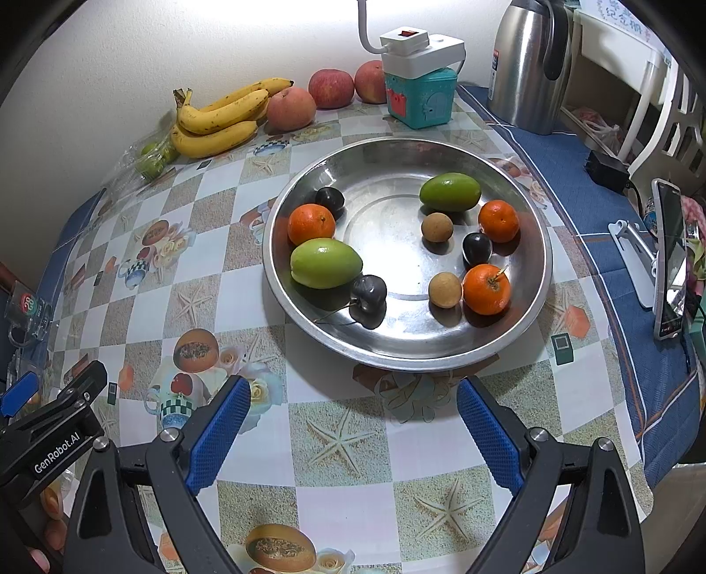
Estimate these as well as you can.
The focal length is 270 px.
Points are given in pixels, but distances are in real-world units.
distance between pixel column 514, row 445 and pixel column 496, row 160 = 317 mm
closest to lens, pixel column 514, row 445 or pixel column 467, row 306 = pixel column 514, row 445
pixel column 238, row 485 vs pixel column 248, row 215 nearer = pixel column 238, row 485
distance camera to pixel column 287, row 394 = 183 mm
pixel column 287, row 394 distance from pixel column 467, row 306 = 148 mm
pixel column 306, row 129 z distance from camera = 327 mm
